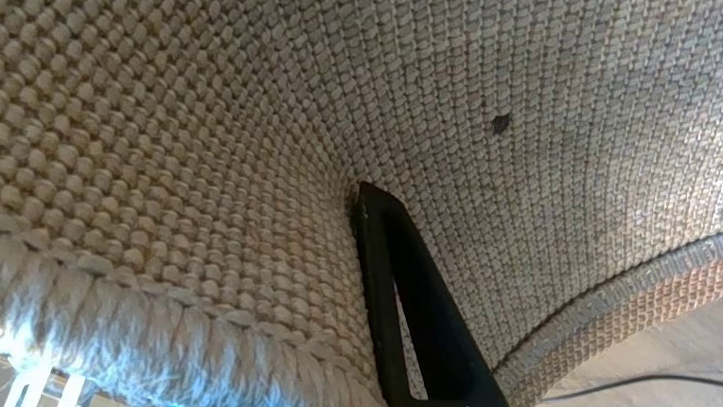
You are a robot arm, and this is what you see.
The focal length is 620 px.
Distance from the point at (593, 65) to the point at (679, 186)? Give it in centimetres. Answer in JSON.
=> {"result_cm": 4.7}
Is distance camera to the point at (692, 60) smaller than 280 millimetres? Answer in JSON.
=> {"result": true}
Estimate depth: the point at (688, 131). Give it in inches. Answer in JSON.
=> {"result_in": 5.7}
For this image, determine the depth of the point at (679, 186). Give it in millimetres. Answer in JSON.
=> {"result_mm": 156}
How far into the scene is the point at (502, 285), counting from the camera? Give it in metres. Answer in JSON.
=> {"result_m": 0.154}
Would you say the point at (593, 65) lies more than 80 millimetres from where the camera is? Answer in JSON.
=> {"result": true}
